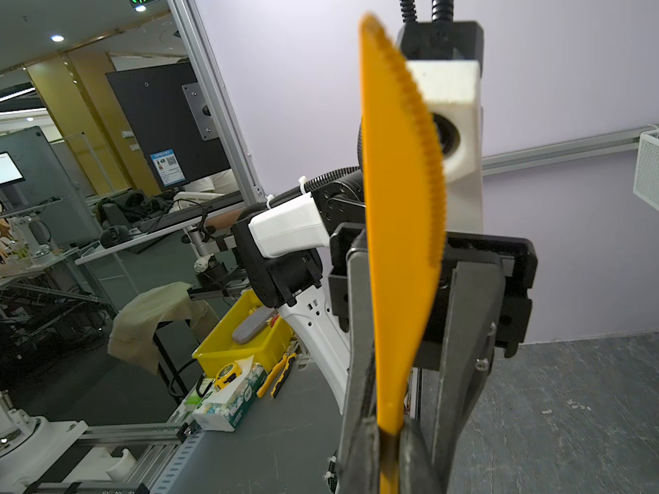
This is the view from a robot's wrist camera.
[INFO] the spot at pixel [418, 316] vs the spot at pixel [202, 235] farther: The spot at pixel [202, 235].
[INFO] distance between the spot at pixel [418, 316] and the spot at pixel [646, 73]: 0.706 metres.
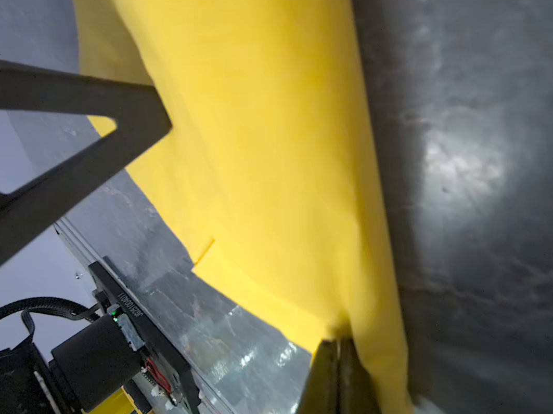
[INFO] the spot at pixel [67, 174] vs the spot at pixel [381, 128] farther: The spot at pixel [67, 174].
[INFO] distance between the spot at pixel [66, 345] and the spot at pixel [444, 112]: 0.386 metres.
